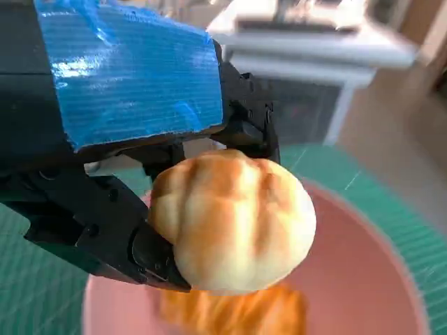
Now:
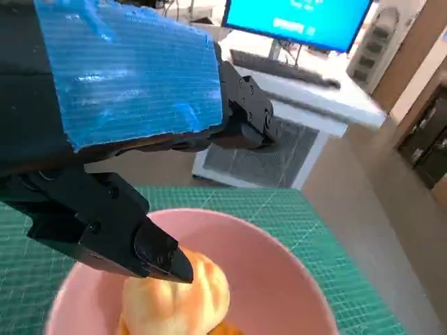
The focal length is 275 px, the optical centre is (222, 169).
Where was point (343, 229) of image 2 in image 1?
[385, 184]
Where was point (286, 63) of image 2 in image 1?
[295, 18]
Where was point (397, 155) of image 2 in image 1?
[433, 98]
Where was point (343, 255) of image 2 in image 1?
[392, 203]
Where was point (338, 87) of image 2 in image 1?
[358, 31]
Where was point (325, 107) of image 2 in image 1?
[345, 56]
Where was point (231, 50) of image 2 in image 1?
[235, 17]
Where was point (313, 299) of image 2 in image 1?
[370, 244]
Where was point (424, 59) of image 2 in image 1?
out of view
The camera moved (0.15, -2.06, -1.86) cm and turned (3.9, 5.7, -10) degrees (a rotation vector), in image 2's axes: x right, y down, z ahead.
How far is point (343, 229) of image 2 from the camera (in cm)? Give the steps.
Match in image 1: (385, 184)
Lens distortion: small
With the camera's turn undone = (385, 184) rotated by (-3.9, -5.7, 10) degrees = (345, 226)
Shift in y = 226 − 229 = -3 px, too small to triangulate
Estimated depth ≈ 157.7 cm
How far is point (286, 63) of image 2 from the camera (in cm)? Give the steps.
Match in image 1: (295, 18)
Lens distortion: small
With the camera's turn undone = (295, 18) rotated by (-3.9, -5.7, 10) degrees = (287, 56)
Shift in y = 56 − 63 = -7 px, too small to triangulate
Estimated depth ≈ 115.5 cm
